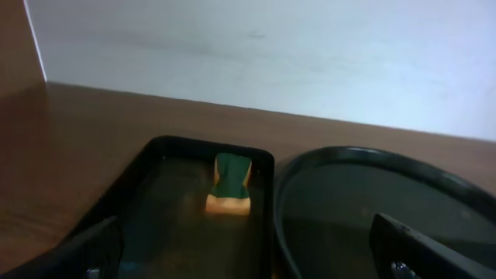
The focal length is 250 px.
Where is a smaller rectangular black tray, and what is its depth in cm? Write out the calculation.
Position in the image: (187, 243)
Endpoints: (94, 205), (271, 209)
Span in pixels = √((271 − 94)² + (209 − 205)²) = 177 px
Physical span ≈ 20.2 cm
Distance from the camera = focal length × physical span / span in pixels = 250 × 20.2 / 177 = 28.5 cm
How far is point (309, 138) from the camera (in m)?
0.53
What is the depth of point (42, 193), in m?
0.31
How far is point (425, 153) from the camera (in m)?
0.53
